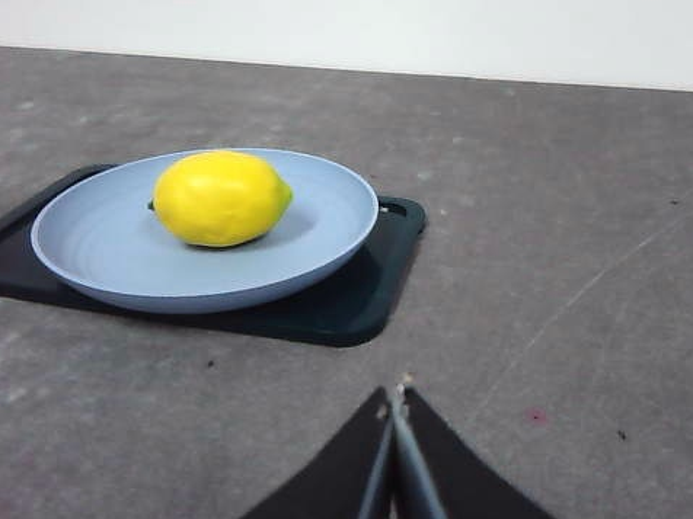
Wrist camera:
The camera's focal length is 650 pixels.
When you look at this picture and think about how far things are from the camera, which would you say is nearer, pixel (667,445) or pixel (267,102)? pixel (667,445)
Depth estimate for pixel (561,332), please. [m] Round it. 0.35
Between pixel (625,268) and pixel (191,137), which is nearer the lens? pixel (625,268)
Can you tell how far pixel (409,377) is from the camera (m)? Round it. 0.32
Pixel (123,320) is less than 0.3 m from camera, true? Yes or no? No.
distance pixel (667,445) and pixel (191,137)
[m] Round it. 0.48
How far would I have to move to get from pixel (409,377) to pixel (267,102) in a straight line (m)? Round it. 0.45
